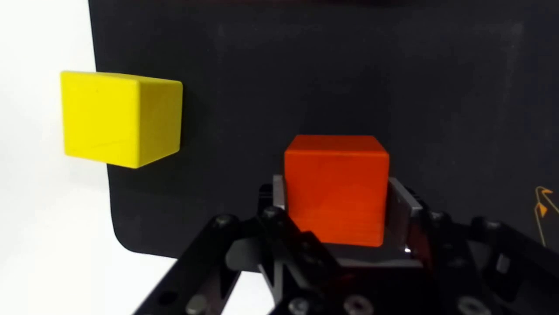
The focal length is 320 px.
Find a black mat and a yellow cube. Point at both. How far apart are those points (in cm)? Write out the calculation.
Black mat: at (244, 70), depth ≈ 21.0 cm
Yellow cube: at (113, 118), depth ≈ 17.7 cm
Difference in the image plane ≈ 7.8 cm
Depth difference = 21.0 - 17.7 = 3.3 cm
Distance = √(difference in the image plane² + depth difference²) = √(7.8² + 3.3²) = 8.5 cm
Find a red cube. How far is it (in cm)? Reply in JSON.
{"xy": [335, 187], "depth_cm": 15.9}
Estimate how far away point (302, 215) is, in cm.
16.6
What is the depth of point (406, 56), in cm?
19.1
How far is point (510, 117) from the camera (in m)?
0.19
